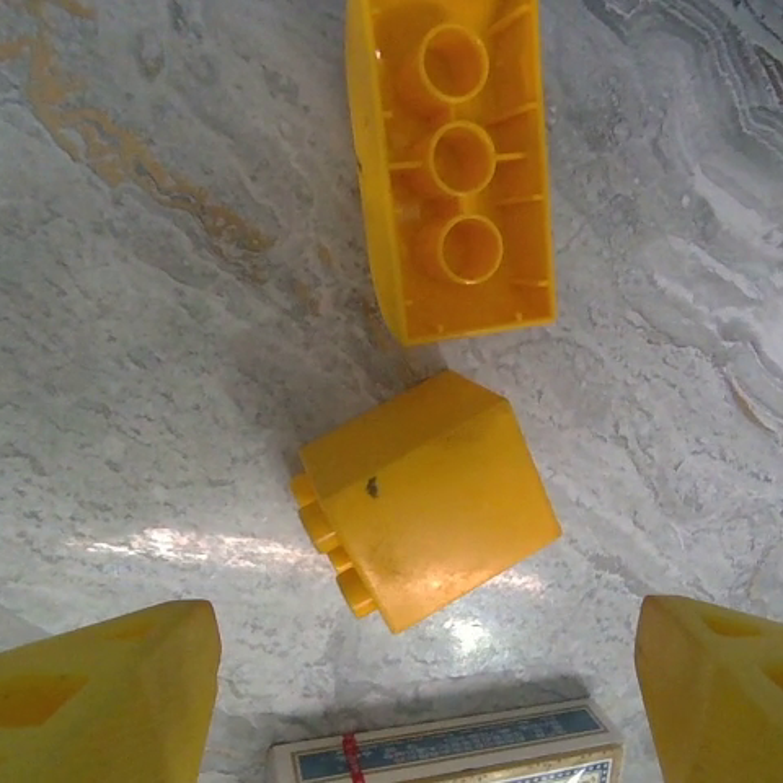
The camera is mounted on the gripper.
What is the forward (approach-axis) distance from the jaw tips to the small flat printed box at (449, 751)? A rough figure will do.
0.03 metres

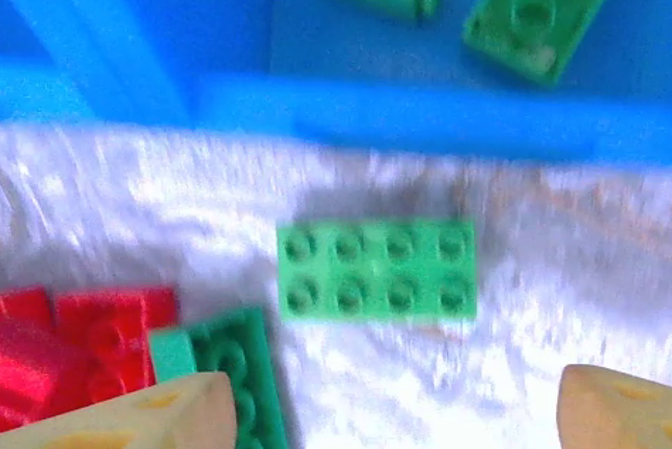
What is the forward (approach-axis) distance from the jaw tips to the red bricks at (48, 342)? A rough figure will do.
0.06 metres

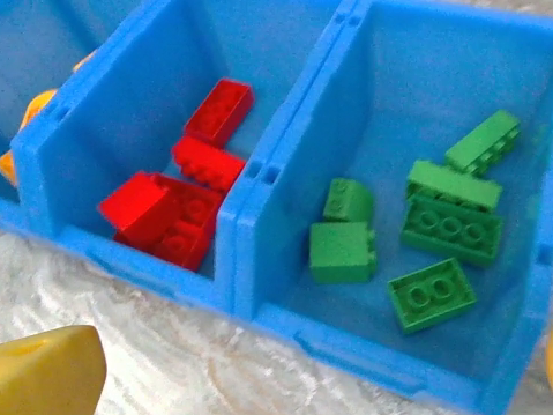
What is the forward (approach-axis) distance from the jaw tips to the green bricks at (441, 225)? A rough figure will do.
0.20 metres

